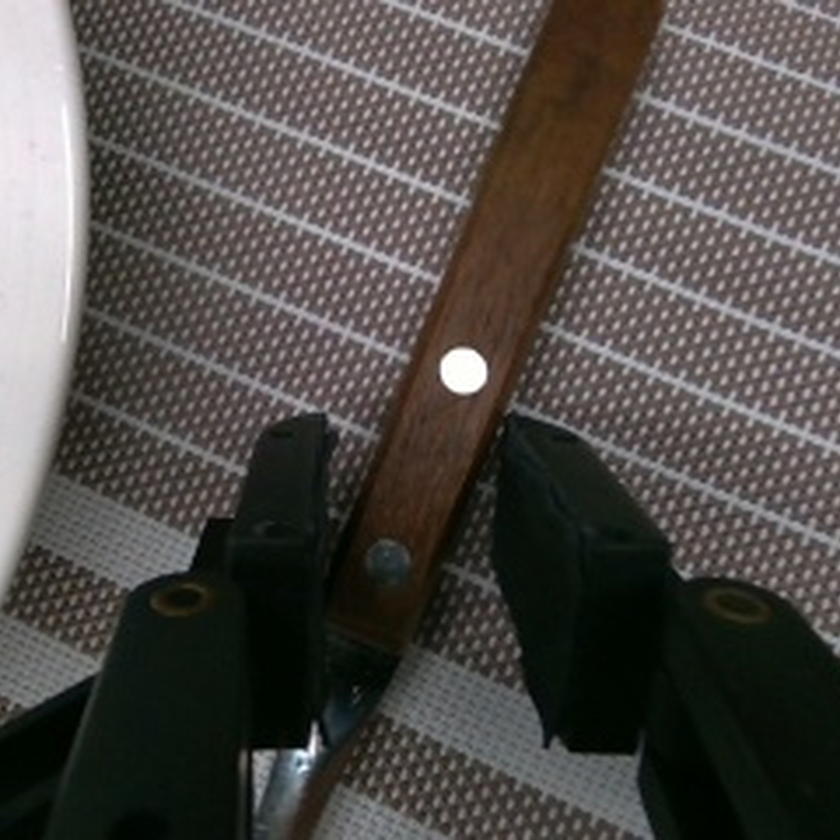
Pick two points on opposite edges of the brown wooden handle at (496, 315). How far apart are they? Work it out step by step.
Actual size: about 1.2 cm
Opposite edges: (440, 293), (534, 330)
Apparent size = sqrt((534 - 440)^2 + (330 - 293)^2) = 101 px
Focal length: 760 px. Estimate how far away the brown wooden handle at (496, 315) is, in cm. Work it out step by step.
Distance = focal length * actual size / apparent size = 760 * 1.2 / 101 = 9.0 cm
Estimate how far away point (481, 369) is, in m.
0.091
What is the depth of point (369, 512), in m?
0.090
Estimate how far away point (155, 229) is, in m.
0.123
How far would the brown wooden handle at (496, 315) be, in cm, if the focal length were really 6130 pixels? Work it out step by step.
Distance = focal length * actual size / apparent size = 6130 * 1.2 / 101 = 72.8 cm
